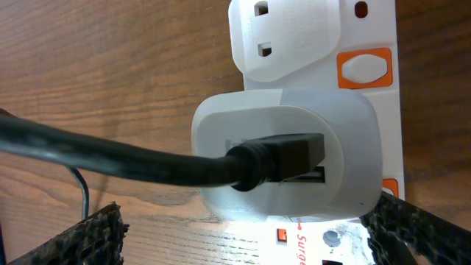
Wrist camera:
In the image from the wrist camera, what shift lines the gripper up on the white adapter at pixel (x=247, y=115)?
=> Right 0.5 cm, up 4.2 cm
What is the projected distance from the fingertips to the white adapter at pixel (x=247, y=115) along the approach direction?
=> Approx. 0.6 cm
